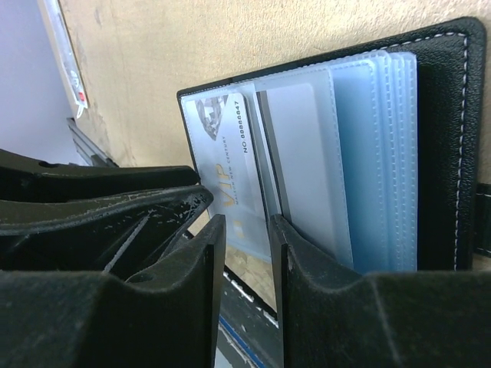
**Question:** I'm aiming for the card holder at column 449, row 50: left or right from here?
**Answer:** right

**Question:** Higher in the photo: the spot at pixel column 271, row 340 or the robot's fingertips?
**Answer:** the robot's fingertips

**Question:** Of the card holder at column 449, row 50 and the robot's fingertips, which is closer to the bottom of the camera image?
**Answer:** the robot's fingertips

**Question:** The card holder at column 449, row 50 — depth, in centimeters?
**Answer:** approx. 7.4cm

